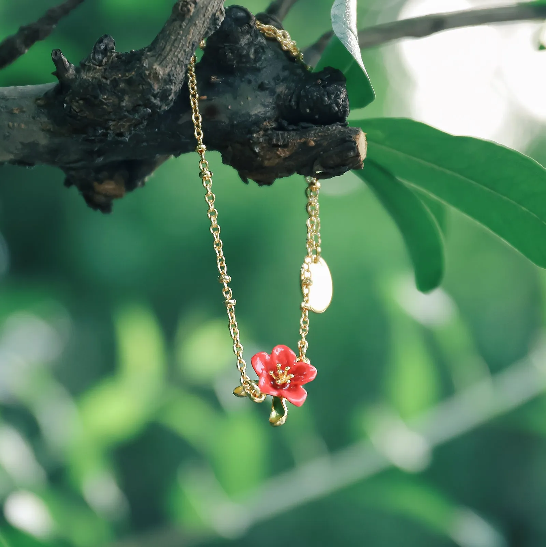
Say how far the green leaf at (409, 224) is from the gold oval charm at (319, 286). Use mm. 22
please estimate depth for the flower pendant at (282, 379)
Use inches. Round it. 6
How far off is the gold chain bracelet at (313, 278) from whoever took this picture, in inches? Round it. 6
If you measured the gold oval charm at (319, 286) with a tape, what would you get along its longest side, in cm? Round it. 1
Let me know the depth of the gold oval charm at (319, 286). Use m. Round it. 0.16
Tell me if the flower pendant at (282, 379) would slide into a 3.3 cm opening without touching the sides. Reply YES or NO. YES
